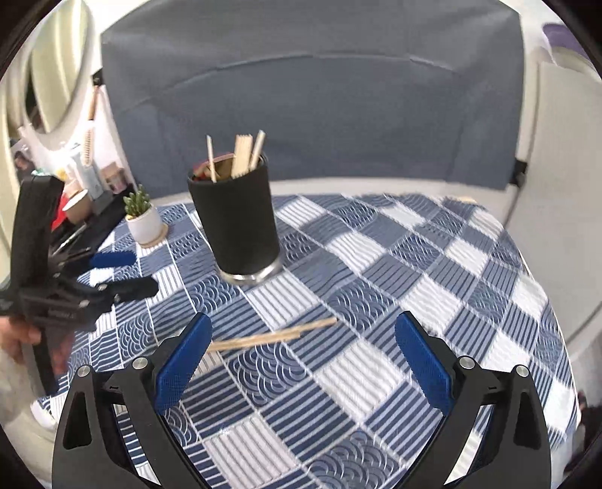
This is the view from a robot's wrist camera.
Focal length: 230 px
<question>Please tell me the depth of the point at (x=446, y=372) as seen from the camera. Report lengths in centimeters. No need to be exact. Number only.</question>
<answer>6</answer>
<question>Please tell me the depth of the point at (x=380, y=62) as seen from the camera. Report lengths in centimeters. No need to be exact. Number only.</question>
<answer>35</answer>
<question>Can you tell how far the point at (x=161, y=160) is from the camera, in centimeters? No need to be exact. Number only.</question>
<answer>53</answer>
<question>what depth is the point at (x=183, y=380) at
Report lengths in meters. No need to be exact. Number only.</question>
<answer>0.07</answer>
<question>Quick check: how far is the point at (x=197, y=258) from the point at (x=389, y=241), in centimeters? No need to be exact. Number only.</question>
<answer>34</answer>
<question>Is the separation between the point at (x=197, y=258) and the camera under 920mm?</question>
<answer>yep</answer>
